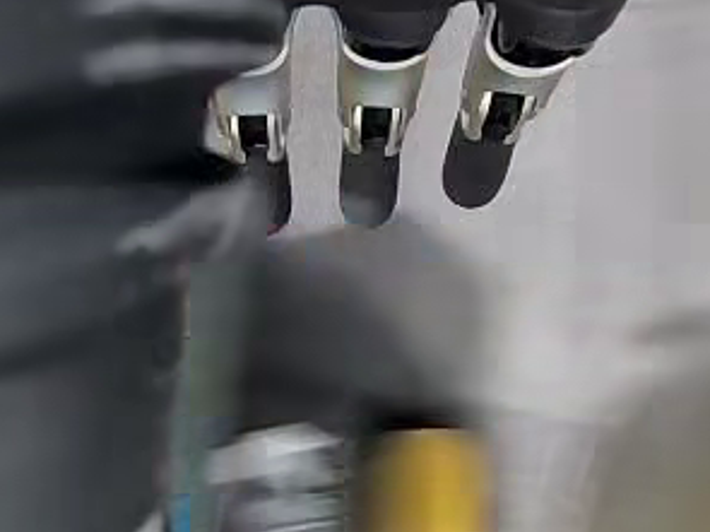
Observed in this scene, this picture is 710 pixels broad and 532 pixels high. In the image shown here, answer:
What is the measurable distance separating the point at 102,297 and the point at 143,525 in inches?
0.87

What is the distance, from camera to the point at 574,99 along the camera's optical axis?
2.089ft

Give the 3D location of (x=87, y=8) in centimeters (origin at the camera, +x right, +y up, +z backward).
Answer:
(-1.8, 1.7, -4.8)

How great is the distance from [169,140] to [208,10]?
0.034ft

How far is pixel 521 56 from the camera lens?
0.126 m

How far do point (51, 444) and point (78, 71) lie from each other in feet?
0.090

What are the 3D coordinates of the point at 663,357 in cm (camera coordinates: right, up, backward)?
(23.0, -6.9, -55.8)

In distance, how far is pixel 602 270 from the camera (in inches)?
23.35

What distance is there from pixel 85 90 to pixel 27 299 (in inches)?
0.59

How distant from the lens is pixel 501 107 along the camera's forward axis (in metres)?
0.143

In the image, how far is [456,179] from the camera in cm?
17.1

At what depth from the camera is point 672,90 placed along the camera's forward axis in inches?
23.70

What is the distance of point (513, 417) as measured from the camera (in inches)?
23.42

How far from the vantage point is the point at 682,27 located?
2.003 ft

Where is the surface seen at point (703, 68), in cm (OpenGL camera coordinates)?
(27.9, 15.8, -59.5)

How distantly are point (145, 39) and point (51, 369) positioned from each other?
2.5 centimetres

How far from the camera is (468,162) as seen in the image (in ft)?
0.538

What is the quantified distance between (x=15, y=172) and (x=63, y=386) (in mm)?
16
